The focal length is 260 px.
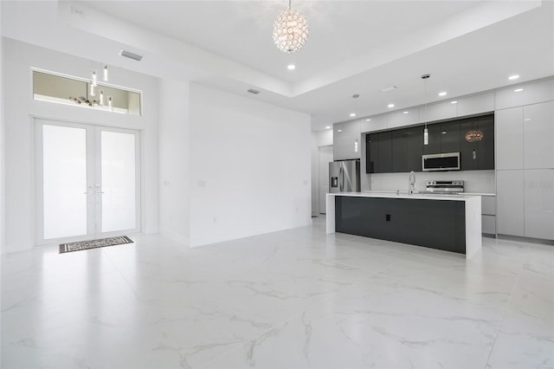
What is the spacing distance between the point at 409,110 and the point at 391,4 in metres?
3.67

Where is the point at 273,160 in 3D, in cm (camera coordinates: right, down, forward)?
(-7, -55, 605)

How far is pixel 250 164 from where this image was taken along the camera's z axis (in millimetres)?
5562

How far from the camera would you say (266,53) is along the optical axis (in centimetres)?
411

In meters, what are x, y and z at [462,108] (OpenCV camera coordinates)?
(3.84, -1.57, 5.38)

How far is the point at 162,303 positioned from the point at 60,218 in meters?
3.96

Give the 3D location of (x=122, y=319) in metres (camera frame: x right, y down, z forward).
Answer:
(-1.29, 1.12, 2.16)

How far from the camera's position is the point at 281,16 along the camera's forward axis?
8.61ft

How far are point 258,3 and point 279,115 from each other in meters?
3.27

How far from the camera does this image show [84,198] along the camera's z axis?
523 centimetres

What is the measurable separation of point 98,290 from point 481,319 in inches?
143

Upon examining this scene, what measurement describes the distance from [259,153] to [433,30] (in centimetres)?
363

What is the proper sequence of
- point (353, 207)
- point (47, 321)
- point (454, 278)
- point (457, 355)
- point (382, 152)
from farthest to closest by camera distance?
point (382, 152)
point (353, 207)
point (454, 278)
point (47, 321)
point (457, 355)

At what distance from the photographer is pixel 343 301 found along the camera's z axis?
2449 mm

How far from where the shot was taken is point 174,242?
502 centimetres

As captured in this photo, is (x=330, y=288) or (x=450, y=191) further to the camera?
(x=450, y=191)

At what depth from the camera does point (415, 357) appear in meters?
1.66

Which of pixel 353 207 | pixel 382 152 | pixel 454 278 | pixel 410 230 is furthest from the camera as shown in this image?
pixel 382 152

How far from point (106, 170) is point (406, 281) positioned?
19.3 ft

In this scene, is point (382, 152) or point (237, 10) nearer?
point (237, 10)

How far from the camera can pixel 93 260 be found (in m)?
3.87

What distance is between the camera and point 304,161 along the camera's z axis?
22.3ft

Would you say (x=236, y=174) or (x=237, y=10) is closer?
(x=237, y=10)
